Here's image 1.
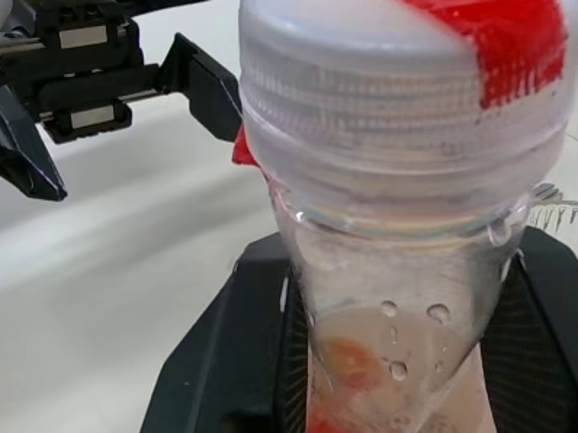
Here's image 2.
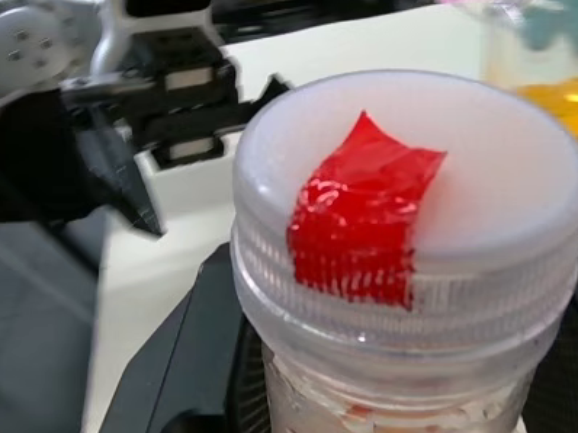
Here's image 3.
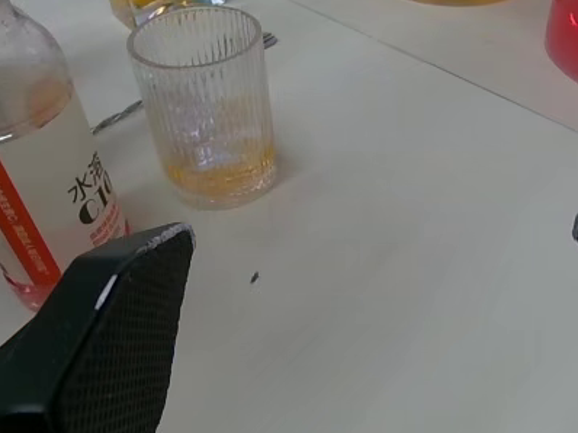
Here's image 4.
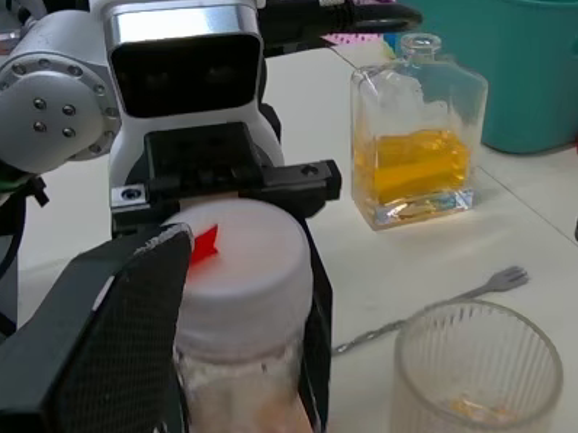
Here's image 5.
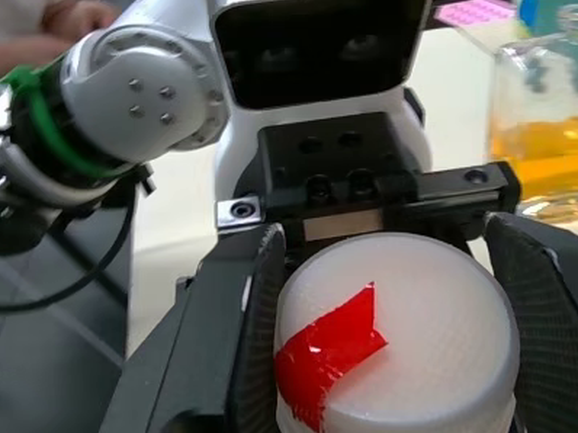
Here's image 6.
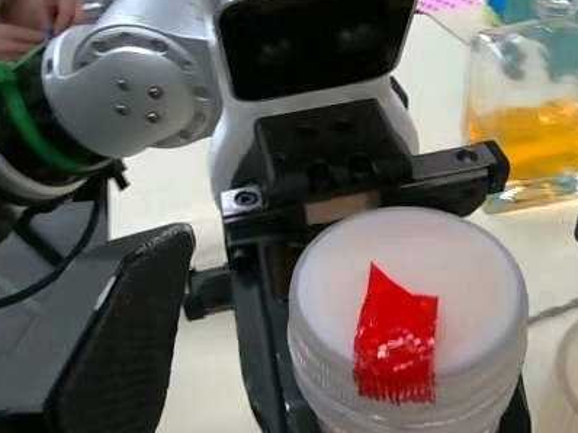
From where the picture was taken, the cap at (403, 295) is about 3.5 inches away.
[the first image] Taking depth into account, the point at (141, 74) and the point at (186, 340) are 8.4 inches apart.
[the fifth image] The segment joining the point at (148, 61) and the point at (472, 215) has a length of 5.7 inches.
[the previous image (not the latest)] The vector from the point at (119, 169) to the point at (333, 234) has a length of 6.6 inches.
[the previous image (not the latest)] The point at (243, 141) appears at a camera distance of 5.9 inches.
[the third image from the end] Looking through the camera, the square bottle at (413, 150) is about 17.0 inches away.
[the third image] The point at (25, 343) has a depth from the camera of 2.6 inches.
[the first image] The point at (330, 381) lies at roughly 3.3 inches from the camera.
